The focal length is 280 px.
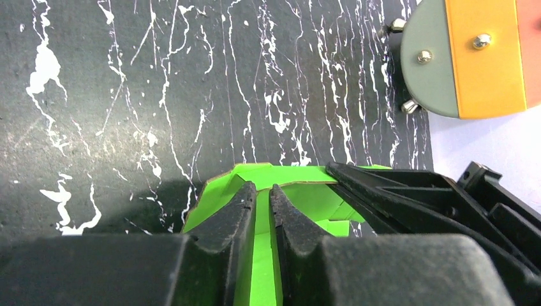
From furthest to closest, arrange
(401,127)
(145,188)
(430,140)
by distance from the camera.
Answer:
(430,140) > (401,127) > (145,188)

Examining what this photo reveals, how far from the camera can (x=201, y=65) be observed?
0.221 meters

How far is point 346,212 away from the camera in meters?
0.251

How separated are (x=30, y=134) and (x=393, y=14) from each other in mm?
610

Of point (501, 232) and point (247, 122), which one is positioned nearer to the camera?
point (501, 232)

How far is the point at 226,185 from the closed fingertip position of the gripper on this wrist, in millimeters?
24

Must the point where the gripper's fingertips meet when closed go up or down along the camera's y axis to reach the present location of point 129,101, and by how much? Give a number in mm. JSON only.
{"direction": "up", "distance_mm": 54}

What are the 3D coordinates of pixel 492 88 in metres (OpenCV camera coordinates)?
(0.341, -0.101, 0.408)

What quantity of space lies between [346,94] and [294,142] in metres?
0.139

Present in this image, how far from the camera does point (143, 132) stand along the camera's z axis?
185 millimetres

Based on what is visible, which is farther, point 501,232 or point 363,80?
point 363,80

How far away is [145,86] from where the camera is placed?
0.188 meters

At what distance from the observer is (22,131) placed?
0.141m

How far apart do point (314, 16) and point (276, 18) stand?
7.5 centimetres

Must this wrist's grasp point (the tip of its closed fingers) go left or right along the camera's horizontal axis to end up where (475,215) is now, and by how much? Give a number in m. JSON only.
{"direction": "right", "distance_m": 0.118}

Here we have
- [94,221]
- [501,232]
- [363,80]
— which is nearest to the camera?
[501,232]

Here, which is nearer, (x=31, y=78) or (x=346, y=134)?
(x=31, y=78)

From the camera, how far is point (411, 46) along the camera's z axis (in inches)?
18.75

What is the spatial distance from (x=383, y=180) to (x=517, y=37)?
0.375 m

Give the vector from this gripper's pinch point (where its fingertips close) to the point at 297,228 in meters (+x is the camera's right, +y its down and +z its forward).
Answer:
(0.012, 0.004, -0.065)

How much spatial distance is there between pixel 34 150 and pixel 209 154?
10.9 cm

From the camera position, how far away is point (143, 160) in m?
0.184

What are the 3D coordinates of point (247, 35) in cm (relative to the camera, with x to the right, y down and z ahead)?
(-1.7, -11.3, 25.9)

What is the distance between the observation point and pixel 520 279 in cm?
10.9

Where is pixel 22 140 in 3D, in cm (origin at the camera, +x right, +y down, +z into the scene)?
(-12.6, -0.8, 14.1)

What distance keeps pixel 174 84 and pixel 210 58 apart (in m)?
0.043

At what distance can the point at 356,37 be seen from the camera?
419mm
